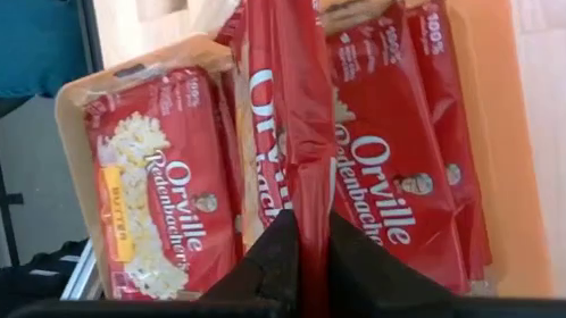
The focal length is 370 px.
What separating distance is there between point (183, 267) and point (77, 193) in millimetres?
96

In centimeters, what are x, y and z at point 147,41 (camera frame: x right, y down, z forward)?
(-10.4, -9.0, 27.5)

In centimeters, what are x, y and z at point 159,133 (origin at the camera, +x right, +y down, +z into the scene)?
(-7.1, -1.5, 20.7)

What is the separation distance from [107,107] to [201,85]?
73 mm

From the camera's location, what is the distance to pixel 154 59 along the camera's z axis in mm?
196

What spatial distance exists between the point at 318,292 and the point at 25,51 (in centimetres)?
65.2

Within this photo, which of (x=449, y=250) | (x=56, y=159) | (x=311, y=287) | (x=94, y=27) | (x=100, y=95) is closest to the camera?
(x=311, y=287)

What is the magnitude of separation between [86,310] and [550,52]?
0.736ft

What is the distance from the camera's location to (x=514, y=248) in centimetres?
20.8

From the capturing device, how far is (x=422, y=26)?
0.500 ft

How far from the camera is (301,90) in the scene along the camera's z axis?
0.09m

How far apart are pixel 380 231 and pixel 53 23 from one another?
589 millimetres

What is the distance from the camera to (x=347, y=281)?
0.228ft

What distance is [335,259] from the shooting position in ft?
0.25

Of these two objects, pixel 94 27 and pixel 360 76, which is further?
pixel 94 27

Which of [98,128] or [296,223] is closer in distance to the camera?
[296,223]

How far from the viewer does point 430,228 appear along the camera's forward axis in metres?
0.15

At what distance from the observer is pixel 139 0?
0.27 metres

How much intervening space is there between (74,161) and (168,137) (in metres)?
0.09

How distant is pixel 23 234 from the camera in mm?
1642

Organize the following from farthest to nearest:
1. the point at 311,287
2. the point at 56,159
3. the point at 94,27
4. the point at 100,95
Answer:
the point at 56,159 > the point at 94,27 > the point at 100,95 > the point at 311,287

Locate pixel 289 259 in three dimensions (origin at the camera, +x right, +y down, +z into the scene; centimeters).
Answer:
(0.1, 2.0, 7.2)

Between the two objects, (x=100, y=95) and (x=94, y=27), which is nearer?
(x=100, y=95)
